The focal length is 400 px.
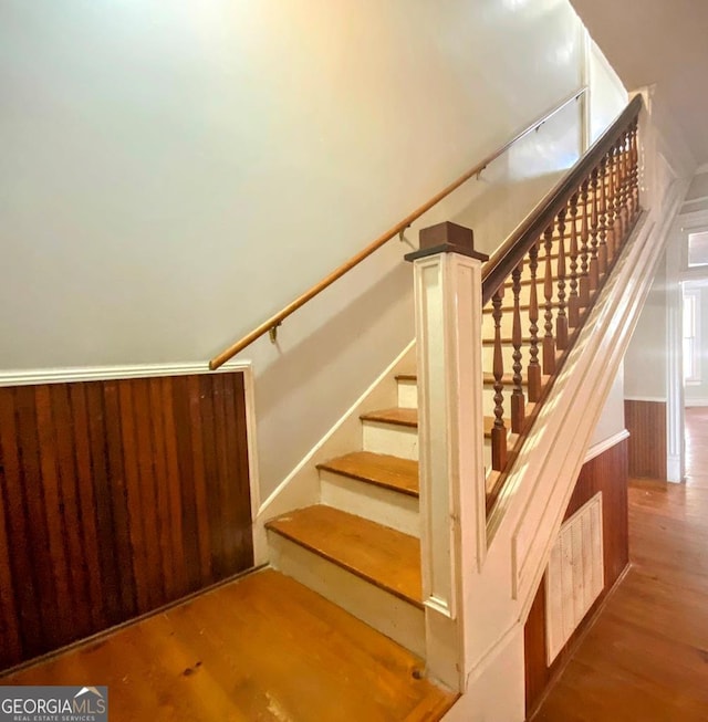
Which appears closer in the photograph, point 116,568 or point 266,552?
point 116,568

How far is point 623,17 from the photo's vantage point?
1.55m

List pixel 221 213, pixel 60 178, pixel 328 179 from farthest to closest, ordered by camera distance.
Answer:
pixel 328 179
pixel 221 213
pixel 60 178

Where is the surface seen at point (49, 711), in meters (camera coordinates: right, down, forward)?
(-0.78, 0.90, 1.02)

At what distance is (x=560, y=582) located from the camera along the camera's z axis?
159 centimetres

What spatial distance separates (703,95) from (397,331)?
1897 millimetres

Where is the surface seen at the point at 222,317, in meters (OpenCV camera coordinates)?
(-0.50, -0.16, 1.51)

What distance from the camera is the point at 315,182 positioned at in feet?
5.86

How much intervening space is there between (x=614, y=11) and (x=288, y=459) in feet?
7.20

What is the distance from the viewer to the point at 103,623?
49.8 inches

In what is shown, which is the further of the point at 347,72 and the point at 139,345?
the point at 347,72

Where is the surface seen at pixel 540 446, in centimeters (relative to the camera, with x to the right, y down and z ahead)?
(60, 28, 129)

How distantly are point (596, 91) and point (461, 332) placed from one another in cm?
431

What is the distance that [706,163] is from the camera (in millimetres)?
2709

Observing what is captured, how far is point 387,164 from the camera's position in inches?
81.5

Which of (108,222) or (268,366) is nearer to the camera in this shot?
(108,222)

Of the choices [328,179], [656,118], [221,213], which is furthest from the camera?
[656,118]

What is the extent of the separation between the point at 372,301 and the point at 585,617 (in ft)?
5.79

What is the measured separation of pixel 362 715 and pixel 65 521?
0.98 m

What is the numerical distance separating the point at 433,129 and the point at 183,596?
2574mm

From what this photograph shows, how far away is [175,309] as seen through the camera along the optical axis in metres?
1.40

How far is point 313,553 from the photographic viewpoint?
56.4 inches

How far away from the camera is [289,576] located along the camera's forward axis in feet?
5.14
